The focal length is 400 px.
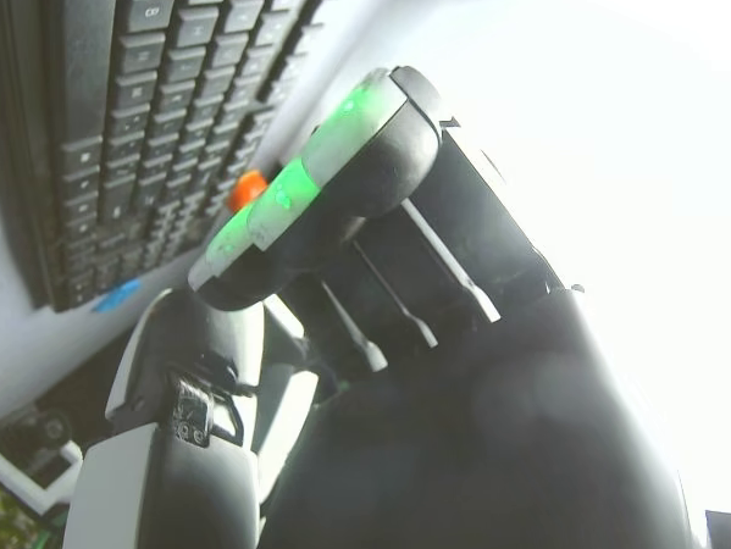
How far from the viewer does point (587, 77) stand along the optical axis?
0.368m

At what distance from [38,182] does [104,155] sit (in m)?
0.030

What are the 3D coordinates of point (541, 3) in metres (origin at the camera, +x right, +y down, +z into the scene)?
(0.153, -0.236, 0.349)

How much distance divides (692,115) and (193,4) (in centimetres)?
41.1

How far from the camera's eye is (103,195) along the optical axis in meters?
0.223

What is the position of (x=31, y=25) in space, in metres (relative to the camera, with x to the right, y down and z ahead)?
(-0.096, -0.071, 0.120)

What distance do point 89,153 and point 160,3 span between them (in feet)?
0.260

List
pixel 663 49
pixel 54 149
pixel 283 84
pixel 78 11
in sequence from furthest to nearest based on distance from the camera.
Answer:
1. pixel 663 49
2. pixel 283 84
3. pixel 54 149
4. pixel 78 11

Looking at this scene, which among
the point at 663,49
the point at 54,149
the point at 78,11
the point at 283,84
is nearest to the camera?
the point at 78,11

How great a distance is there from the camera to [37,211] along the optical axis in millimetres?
209

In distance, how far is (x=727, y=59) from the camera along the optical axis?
0.314m

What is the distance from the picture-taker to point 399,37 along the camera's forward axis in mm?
411

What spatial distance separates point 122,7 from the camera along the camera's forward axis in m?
0.129

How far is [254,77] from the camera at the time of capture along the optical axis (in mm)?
213

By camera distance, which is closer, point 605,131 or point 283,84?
point 283,84

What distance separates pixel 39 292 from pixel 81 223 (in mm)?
145

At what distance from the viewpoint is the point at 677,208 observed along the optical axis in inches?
15.67

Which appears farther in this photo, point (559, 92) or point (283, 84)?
point (559, 92)

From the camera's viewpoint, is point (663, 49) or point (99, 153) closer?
point (99, 153)

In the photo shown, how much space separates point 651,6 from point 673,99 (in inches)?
3.16

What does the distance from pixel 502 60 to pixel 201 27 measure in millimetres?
321

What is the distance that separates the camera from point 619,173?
404 millimetres

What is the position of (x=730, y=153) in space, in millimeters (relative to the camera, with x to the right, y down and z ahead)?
(334, -112, 350)
